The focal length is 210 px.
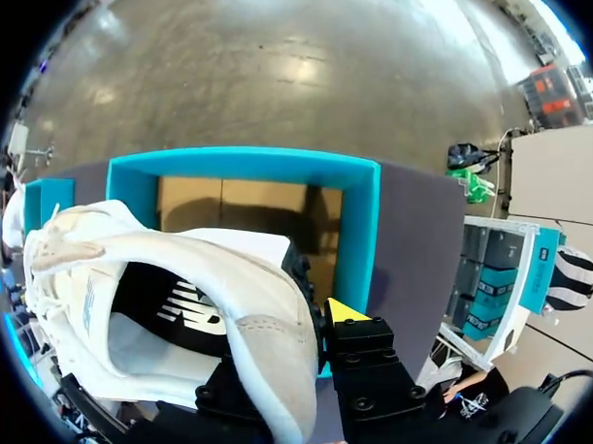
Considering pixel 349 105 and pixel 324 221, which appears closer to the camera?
pixel 324 221

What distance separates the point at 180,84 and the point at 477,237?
2.230 meters

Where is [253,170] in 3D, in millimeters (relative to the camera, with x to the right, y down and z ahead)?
(-59, -71, 269)

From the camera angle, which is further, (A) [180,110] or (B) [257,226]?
(A) [180,110]

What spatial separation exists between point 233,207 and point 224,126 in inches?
38.21

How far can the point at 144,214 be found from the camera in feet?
0.971

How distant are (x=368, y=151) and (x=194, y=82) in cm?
126.7

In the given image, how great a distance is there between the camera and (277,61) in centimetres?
105.3

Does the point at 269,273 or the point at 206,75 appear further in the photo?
the point at 206,75

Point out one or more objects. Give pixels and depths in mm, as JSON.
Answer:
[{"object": "white shoe", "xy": [206, 268], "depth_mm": 71}]

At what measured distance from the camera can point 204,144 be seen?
107.8cm

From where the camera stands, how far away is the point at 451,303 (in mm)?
1012

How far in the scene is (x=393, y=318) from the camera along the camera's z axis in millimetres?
378

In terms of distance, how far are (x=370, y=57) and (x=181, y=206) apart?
1576 millimetres

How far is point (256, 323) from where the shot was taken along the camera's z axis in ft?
0.203

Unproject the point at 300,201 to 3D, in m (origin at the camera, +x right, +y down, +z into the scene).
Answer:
(0.006, -0.035, 0.345)

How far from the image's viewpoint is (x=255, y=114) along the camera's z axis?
1.079 metres

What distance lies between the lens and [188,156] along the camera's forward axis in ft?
0.684
